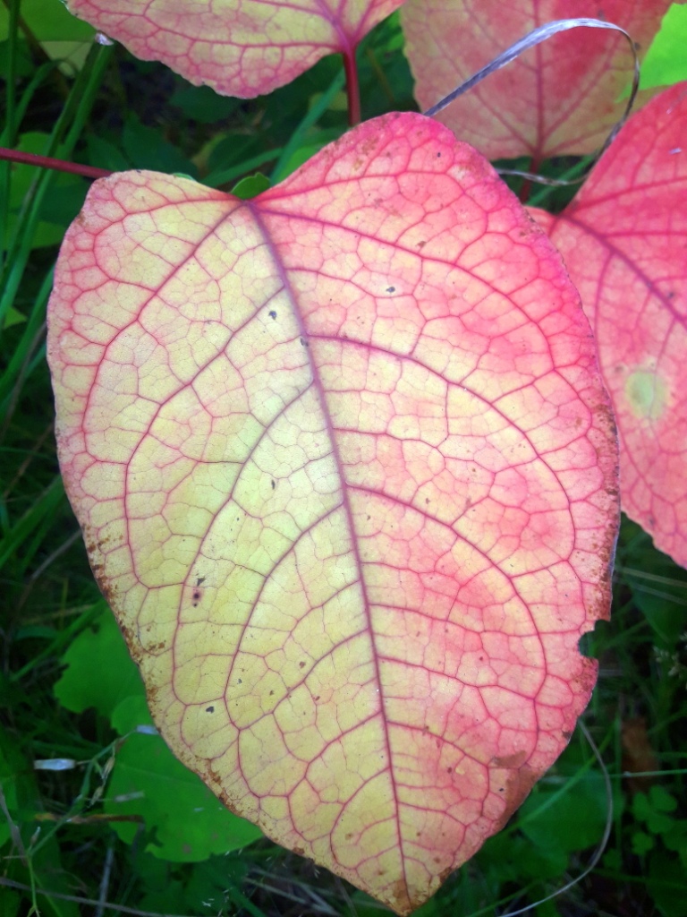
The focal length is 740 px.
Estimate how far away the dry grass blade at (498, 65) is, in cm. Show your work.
Endpoints: (614, 23), (496, 173)
Physical span ≈ 6.4 cm
Apparent span = √((614 - 496)² + (173 - 23)²) = 191 px
Distance = focal length × physical span / apparent span = 740 × 6.4 / 191 = 24.8 cm
